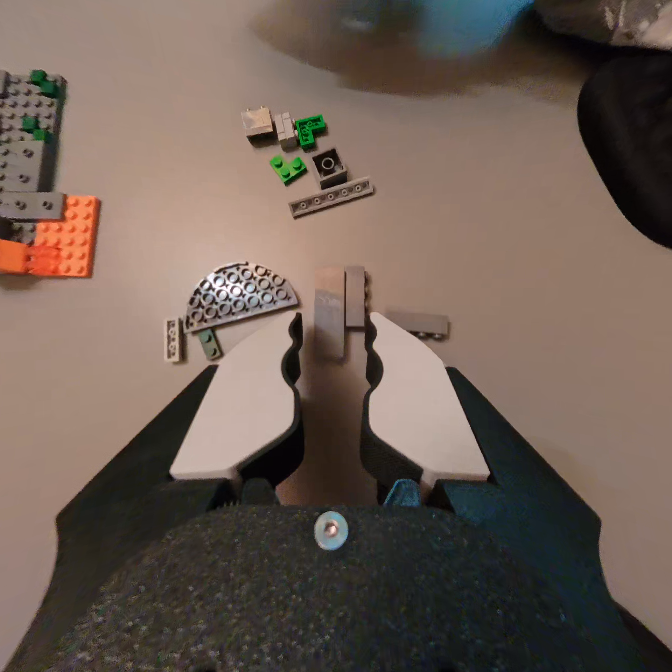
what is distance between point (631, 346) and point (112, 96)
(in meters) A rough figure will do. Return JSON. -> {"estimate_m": 0.33}
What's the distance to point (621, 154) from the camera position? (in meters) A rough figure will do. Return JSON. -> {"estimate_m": 0.15}
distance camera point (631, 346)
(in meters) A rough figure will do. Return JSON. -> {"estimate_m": 0.15}
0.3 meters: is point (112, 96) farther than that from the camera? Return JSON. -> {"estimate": false}
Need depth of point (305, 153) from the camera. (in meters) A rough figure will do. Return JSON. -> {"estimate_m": 0.17}
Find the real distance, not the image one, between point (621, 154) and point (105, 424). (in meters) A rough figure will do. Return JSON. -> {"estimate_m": 0.31}
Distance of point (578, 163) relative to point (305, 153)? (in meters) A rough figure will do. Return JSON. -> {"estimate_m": 0.15}
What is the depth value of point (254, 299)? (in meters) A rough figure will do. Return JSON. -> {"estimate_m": 0.16}
